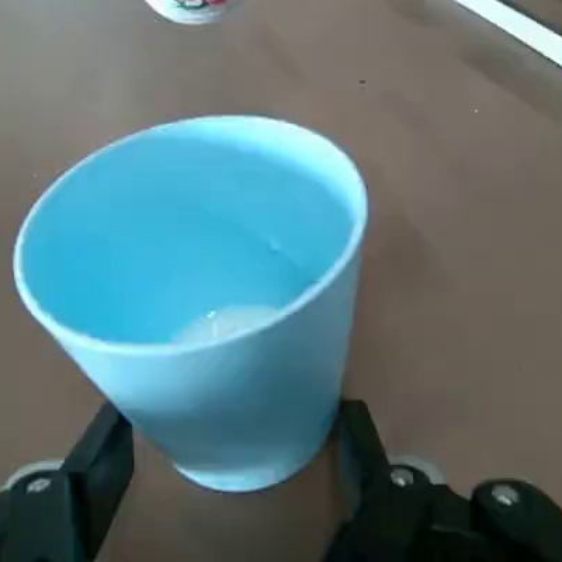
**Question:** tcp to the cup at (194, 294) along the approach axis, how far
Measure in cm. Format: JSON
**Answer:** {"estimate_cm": 2}

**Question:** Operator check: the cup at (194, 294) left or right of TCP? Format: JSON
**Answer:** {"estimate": "left"}

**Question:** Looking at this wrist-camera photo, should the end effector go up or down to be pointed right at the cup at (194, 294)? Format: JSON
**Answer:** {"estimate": "up"}

